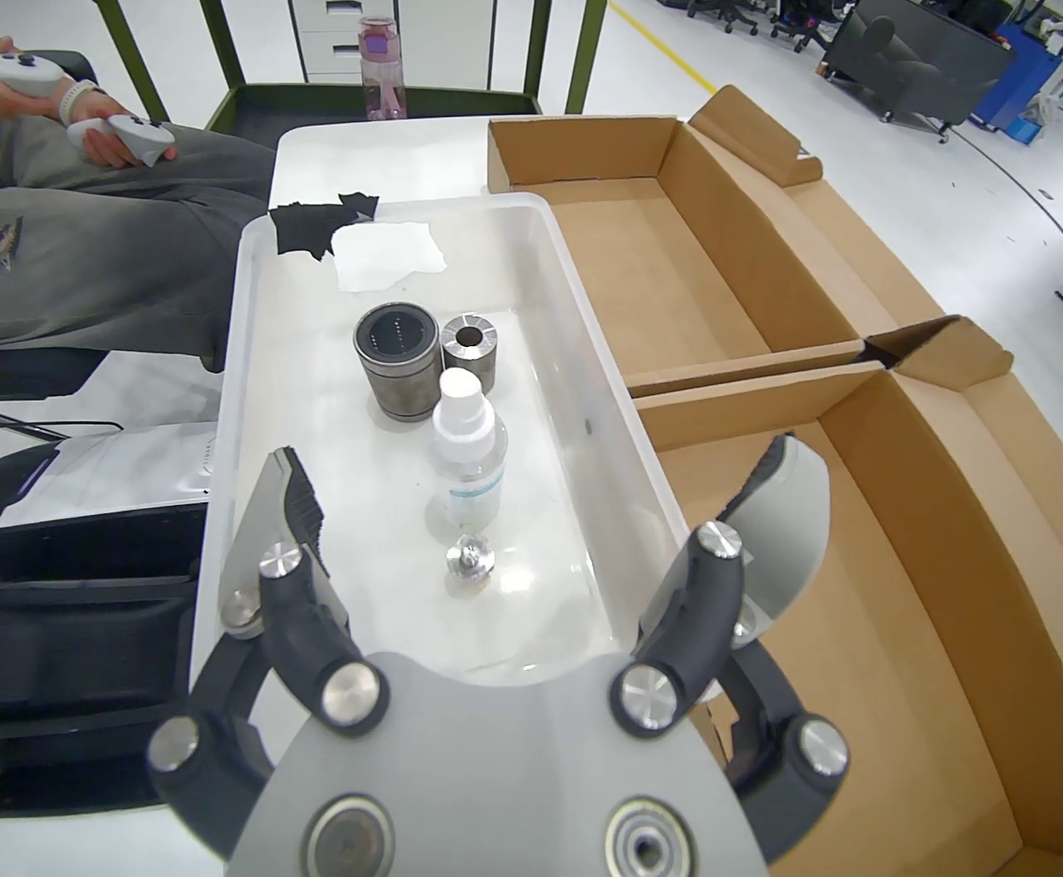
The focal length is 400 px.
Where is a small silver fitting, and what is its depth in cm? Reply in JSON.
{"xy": [469, 559], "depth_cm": 24.1}
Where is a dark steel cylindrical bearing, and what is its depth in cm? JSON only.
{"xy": [394, 360], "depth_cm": 23.4}
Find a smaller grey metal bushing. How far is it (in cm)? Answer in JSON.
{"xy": [469, 350], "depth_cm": 26.4}
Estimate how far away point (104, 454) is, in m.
0.499
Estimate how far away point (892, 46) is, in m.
2.124
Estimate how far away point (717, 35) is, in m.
2.807
